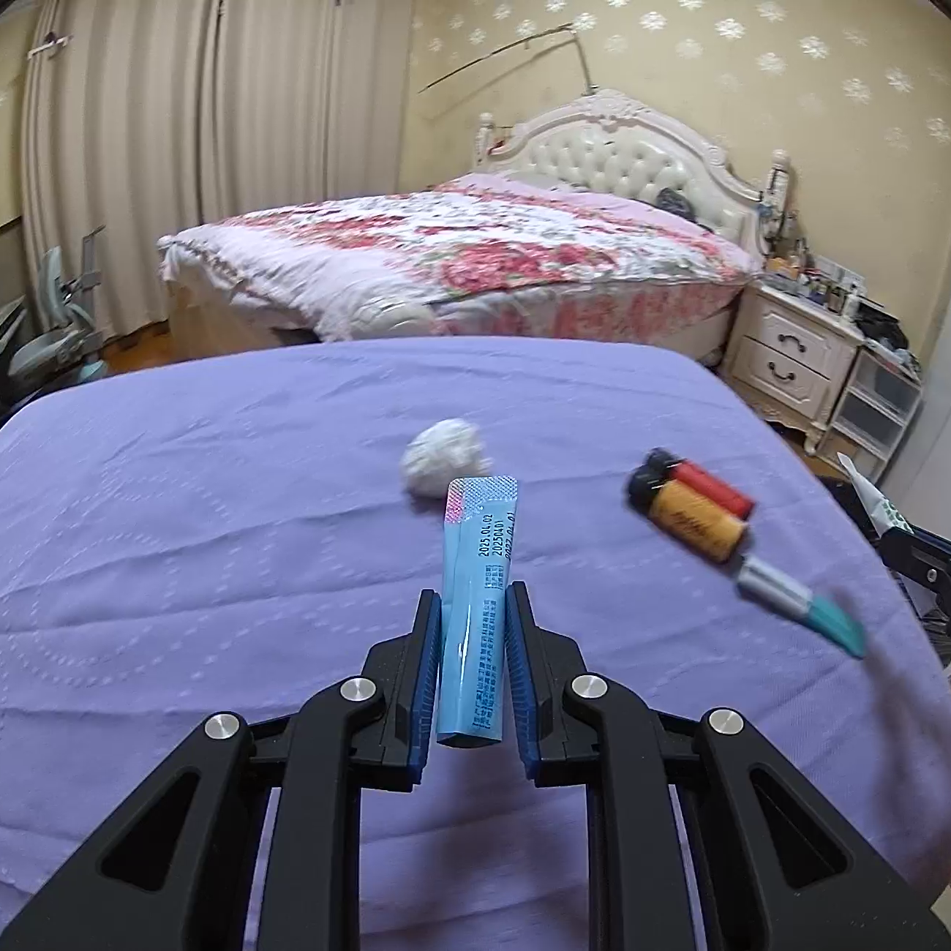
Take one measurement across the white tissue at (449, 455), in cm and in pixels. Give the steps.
Actual span ≈ 4.3 cm
Edge pixels: (405, 478), (480, 439)
Span in the image = √((480 - 405)² + (478 - 439)²) = 85 px
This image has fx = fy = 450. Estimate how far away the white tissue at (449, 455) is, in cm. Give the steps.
Distance = focal length · actual span / span in the image = 450 · 4.3 / 85 = 22.8 cm
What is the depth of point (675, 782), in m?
0.062
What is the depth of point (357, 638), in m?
0.170
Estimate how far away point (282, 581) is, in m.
0.187
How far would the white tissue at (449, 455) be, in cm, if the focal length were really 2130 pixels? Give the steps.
Distance = focal length · actual span / span in the image = 2130 · 4.3 / 85 = 107.8 cm
